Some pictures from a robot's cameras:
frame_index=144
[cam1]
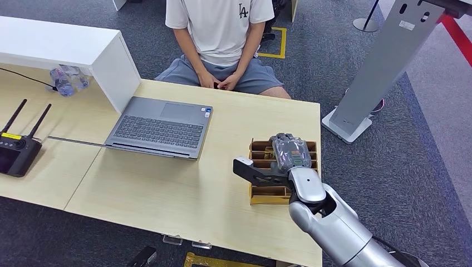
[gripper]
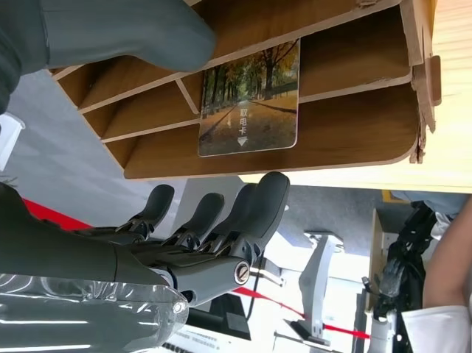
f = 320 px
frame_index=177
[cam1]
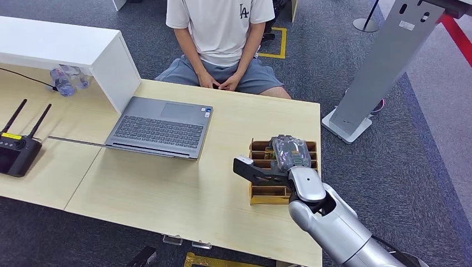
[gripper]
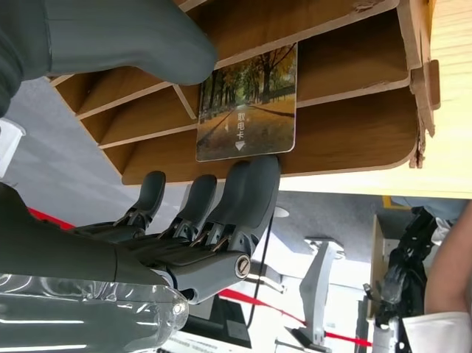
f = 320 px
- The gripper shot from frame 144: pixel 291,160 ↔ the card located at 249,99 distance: 32 mm
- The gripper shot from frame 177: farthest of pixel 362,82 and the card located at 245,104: the card located at 245,104
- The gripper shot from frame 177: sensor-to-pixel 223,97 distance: 139 mm
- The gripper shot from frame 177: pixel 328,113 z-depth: 143 mm
